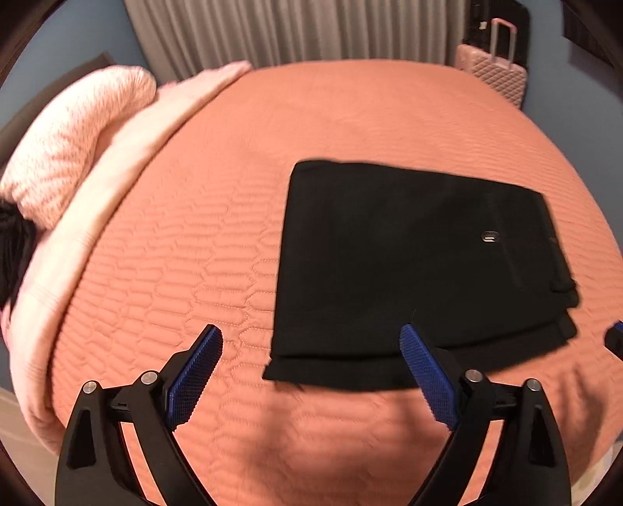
Could you estimate how far the point at column 157, row 269 is from the camera? 27.2 cm
Could you estimate how far the point at column 339, row 275 is from the camera? 20.1 cm
Could you estimate how far the point at column 195, row 222 is from the camera? 30.5 cm
Could you estimate how far the point at column 507, row 164 is from the camera? 30.1 cm
